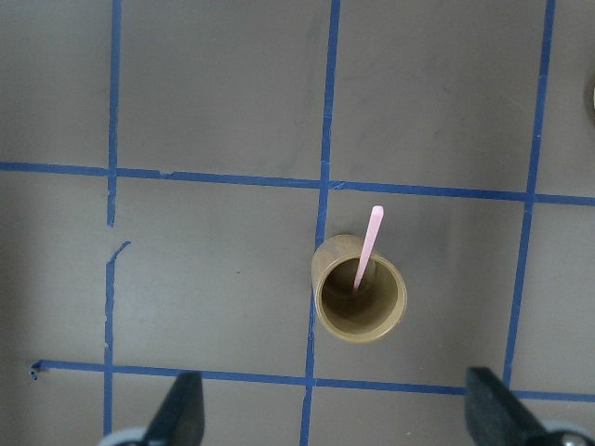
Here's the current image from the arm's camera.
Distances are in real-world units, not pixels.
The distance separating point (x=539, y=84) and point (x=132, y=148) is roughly 46.3 cm.
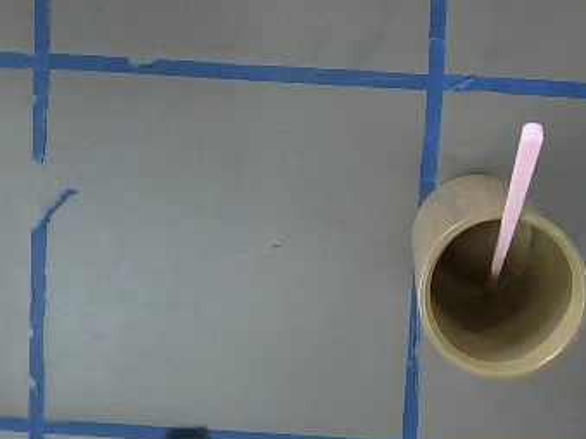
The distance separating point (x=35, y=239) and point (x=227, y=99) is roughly 15.3 cm.
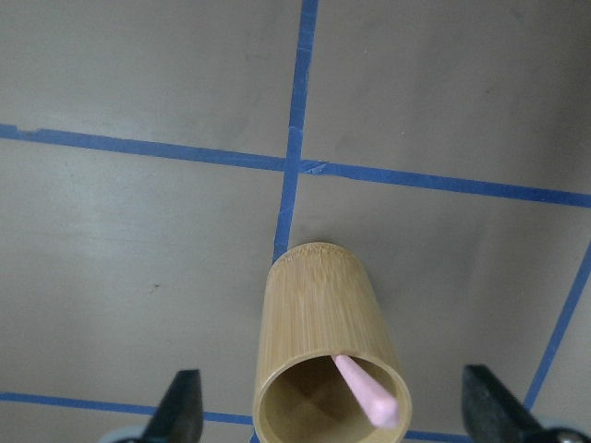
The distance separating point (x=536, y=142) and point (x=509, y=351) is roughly 17.7 cm.
